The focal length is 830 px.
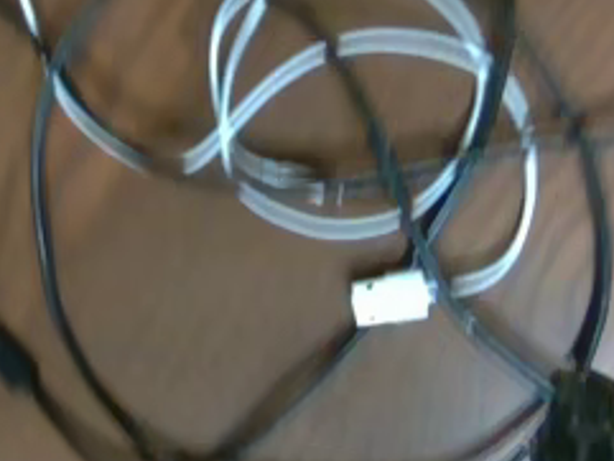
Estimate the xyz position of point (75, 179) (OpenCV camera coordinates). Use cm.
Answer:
(-9.9, -2.1, 34.4)

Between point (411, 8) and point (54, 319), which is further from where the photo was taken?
point (54, 319)

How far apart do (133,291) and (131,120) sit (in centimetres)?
7.3

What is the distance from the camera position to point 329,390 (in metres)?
0.34

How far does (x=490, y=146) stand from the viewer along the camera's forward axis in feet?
1.05

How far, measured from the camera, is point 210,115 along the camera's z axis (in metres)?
0.33

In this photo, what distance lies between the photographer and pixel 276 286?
339 millimetres

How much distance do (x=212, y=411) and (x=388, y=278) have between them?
0.301 ft

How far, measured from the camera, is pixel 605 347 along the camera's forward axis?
1.071 ft

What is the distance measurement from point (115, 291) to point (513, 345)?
0.15 meters

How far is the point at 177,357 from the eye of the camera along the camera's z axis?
1.147ft

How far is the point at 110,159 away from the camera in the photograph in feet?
1.12

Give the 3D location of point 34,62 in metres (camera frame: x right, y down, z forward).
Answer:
(-0.116, -0.072, 0.339)

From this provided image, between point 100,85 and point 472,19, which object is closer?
point 472,19

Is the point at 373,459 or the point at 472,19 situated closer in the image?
the point at 472,19

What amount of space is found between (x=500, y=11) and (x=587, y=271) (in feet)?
0.32

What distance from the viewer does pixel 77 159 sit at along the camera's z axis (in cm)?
34.3

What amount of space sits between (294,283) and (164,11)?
4.77 inches

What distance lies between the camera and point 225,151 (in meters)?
0.33

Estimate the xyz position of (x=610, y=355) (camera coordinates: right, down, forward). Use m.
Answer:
(0.102, 0.043, 0.327)

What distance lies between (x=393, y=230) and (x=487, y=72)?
0.07 meters
